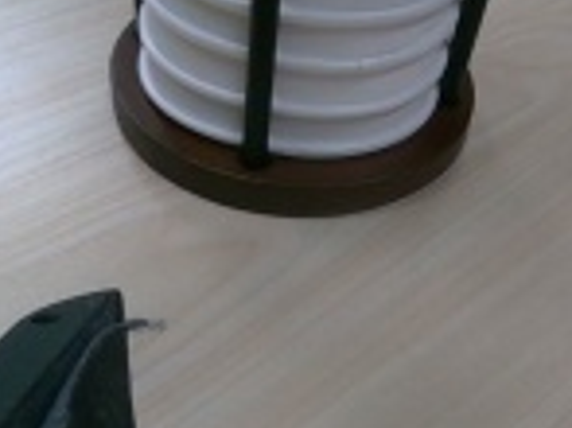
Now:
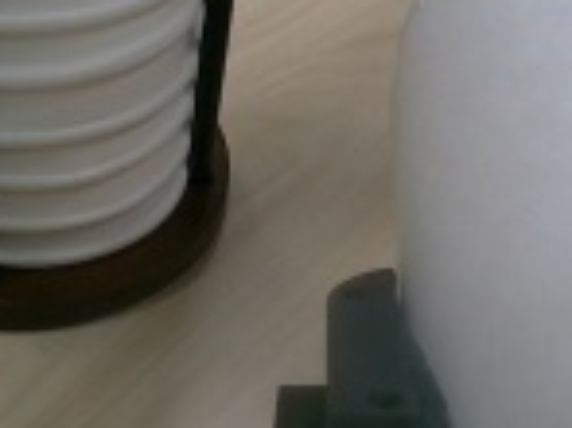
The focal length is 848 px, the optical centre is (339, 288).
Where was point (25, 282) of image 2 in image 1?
[294, 168]
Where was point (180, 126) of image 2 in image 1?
[442, 44]
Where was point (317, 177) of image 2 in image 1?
[552, 116]
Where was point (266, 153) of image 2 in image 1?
[502, 92]
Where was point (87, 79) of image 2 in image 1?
out of view
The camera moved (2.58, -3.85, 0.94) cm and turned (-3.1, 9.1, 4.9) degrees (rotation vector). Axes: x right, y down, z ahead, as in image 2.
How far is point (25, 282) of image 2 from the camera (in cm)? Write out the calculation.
In image 1: (294, 168)
Lens distortion: small
With the camera's turn undone = (294, 168) rotated by (3.1, -9.1, -4.9) degrees = (143, 128)
Disparity in y = 128 − 282 = -154 px
Pixels from centre = 128 − 288 = -160 px
Depth = (focal length × move down − pixels from centre × move ahead) / disparity = (848 × (-3.85) − (-160) × 0.94) / (-154) = (-3264.8 − (-150.4)) / (-154) = -3114.4 / (-154) = 20.2 cm
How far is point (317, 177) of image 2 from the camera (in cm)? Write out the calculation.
In image 1: (552, 116)
Lens distortion: small
With the camera's turn undone = (552, 116) rotated by (3.1, -9.1, -4.9) degrees = (398, 61)
Disparity in y = 61 − 177 = -116 px
Pixels from centre = 61 − 288 = -227 px
Depth = (focal length × move down − pixels from centre × move ahead) / disparity = (848 × (-3.85) − (-227) × 0.94) / (-116) = (-3264.8 − (-213.38)) / (-116) = -3051.42 / (-116) = 26.3 cm
